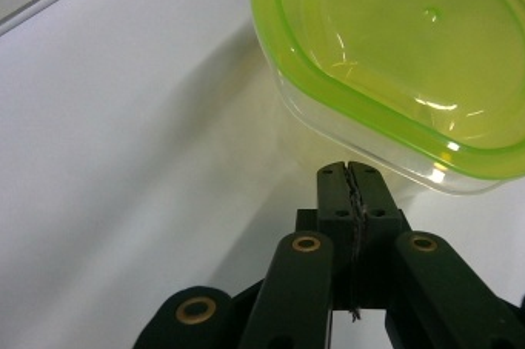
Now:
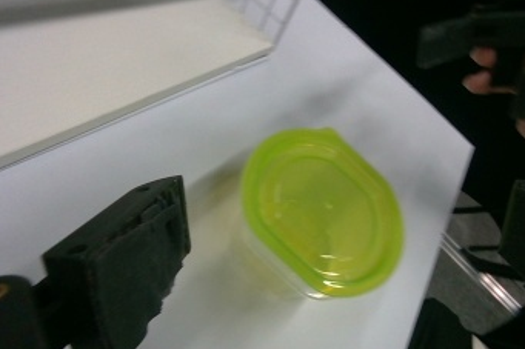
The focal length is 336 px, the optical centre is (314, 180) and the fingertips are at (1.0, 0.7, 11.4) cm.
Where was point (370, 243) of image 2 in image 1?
out of view
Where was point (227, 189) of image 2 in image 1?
[254, 64]
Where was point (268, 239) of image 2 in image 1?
[337, 94]
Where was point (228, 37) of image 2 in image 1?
out of view
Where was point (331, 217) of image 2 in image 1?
[441, 34]
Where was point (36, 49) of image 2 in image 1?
out of view
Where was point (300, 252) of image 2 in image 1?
[400, 106]
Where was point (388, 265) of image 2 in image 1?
out of view
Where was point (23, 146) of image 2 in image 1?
out of view
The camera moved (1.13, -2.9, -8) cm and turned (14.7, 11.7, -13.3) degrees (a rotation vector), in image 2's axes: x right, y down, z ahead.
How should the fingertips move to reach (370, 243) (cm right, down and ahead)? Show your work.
Match in image 1: out of view, so can't triangulate
Estimated depth ≈ 18.9 cm
Right of the camera = (x − centre x) × depth / focal length = (370 − 314) × 18.9 / 336 = 3.1 cm
Down from the camera = (y − centre y) × depth / focal length = (243 − 180) × 18.9 / 336 = 3.5 cm
Offset = (right, down, depth) − fingertips = (3.1, 3.5, 18.9) − (1.0, 0.7, 11.4) = (2.1, 2.8, 7.5) cm
Between the fingers? no
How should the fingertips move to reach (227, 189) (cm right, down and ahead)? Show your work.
Match in image 1: (254, 64)
Lens distortion: small
Corrected for the turn = (254, 64) rotated by (-14.7, -11.7, 13.3) degrees = (205, 132)
Parallax in y = 132 − 189 = -57 px
Pixels from centre = 132 − 180 = -48 px
Depth = (focal length × move down − pixels from centre × move ahead) / parallax = (336 × (-2.9) − (-48) × (-8)) / (-57) = (-974.4 − 384) / (-57) = -1358.4 / (-57) = 23.8 cm
Right of the camera = (x − centre x) × depth / focal length = (227 − 314) × 23.8 / 336 = -6.2 cm
Down from the camera = (y − centre y) × depth / focal length = (189 − 180) × 23.8 / 336 = 0.6 cm
Offset = (right, down, depth) − fingertips = (-6.2, 0.6, 23.8) − (1.0, 0.7, 11.4) = (-7.2, -0.1, 12.4) cm
Between the fingers? no
